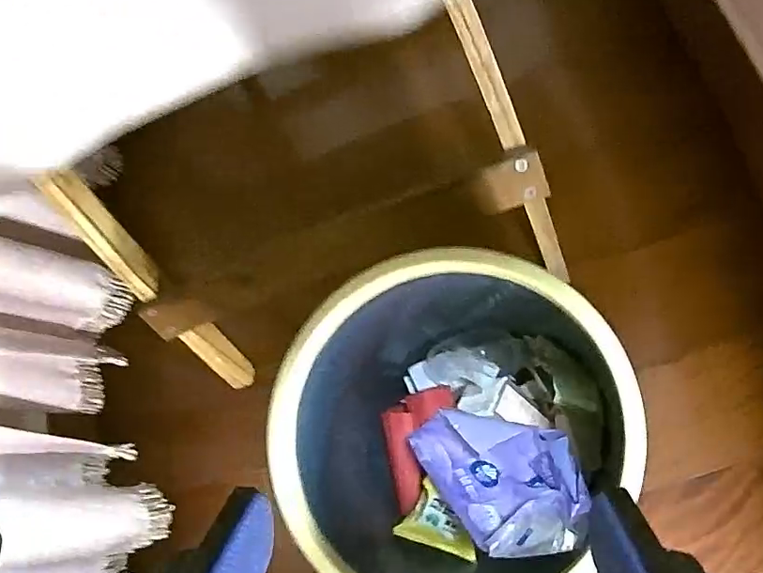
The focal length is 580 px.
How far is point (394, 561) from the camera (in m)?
0.453
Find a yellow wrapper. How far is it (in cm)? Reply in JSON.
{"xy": [429, 522], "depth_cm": 47.8}
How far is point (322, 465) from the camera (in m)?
0.430
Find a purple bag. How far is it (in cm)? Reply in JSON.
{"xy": [512, 480], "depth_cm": 43.5}
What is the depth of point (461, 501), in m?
0.443
